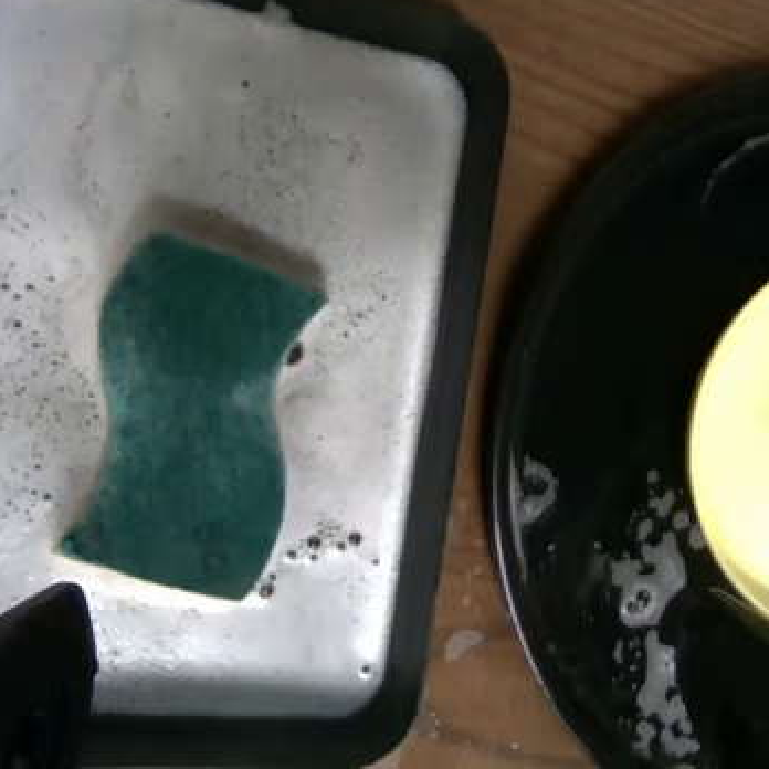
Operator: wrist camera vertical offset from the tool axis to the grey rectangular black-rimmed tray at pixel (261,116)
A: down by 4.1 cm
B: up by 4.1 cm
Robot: B
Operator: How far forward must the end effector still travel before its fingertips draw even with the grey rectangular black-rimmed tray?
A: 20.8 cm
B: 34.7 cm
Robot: A
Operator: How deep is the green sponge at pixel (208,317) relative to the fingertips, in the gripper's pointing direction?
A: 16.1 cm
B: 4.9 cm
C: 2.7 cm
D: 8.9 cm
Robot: A
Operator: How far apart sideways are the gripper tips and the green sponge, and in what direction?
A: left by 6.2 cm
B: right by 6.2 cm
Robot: A
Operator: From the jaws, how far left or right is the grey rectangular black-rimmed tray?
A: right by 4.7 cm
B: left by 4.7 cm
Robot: B
